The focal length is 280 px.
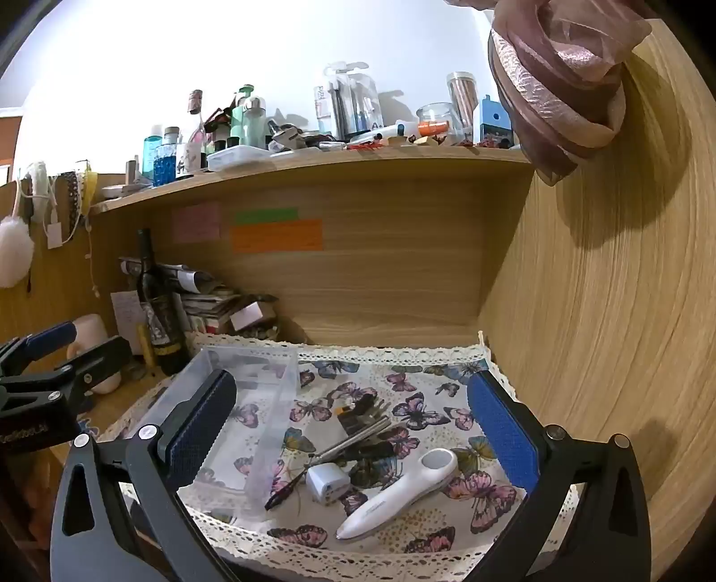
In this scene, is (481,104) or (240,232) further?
(240,232)

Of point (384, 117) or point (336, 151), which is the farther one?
point (384, 117)

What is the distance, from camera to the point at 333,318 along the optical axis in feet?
1.904

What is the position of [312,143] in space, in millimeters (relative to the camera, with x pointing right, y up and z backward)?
(-47, 187, -300)

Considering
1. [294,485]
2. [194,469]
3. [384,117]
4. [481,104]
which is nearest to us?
[194,469]

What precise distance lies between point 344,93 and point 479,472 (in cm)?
60.8

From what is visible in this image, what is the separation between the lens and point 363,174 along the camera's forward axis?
1.334ft

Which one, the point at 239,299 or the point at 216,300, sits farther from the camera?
the point at 239,299

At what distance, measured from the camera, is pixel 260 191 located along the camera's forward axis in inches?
20.33

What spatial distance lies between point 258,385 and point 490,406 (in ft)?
1.377

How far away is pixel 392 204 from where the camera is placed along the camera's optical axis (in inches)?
19.48

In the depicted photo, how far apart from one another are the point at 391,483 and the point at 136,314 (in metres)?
0.583

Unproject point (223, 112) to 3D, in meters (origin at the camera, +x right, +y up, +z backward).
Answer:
(-0.247, 0.356, -0.405)

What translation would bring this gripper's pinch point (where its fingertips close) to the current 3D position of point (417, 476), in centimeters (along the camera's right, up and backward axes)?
(6.5, -14.0, -9.5)

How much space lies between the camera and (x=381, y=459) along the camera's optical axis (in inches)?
11.24

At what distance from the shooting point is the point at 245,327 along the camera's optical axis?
0.531m

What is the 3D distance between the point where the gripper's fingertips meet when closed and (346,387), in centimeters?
32.3

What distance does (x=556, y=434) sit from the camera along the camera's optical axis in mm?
58

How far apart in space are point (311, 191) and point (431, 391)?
0.420 meters

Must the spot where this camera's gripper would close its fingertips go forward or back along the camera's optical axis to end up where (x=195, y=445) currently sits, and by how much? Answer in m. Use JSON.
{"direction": "back", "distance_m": 0.062}

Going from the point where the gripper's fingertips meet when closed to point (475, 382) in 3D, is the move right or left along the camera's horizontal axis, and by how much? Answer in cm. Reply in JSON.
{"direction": "right", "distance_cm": 4.9}

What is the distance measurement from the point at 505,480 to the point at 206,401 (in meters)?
0.309

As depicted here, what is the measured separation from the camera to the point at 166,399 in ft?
0.922

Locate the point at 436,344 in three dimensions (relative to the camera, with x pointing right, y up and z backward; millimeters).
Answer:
(183, -103, -563)

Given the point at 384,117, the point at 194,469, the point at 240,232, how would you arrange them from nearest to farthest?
the point at 194,469 → the point at 384,117 → the point at 240,232

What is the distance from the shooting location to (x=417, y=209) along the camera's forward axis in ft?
1.612

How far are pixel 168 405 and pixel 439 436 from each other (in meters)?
0.355
